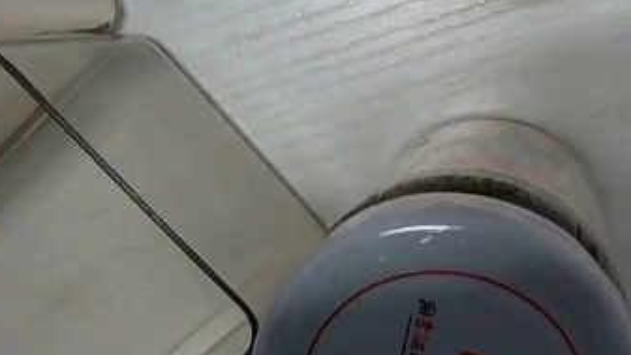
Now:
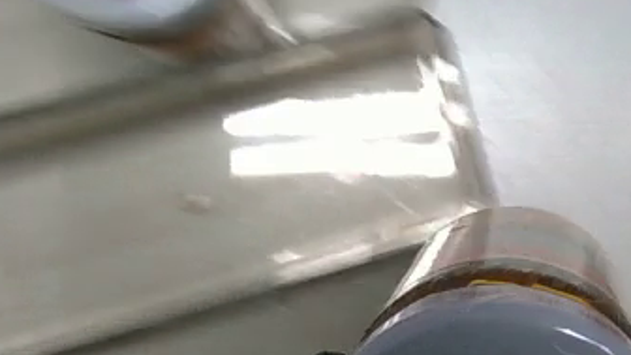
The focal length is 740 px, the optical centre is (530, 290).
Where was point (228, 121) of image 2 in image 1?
out of view
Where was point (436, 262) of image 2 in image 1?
moved
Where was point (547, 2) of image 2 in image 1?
out of view
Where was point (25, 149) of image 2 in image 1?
out of view
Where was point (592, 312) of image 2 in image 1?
moved
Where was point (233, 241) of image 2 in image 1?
out of view
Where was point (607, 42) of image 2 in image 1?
out of view
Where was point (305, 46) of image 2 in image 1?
out of view
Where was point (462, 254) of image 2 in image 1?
moved
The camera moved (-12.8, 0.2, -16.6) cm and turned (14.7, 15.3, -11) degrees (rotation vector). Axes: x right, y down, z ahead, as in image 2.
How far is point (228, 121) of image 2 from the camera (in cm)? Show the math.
In image 1: out of view, so can't triangulate
Depth by eye ≈ 30.7 cm
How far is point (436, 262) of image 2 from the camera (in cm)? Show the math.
In image 1: it moved, so can't triangulate
Depth by eye ≈ 13.5 cm
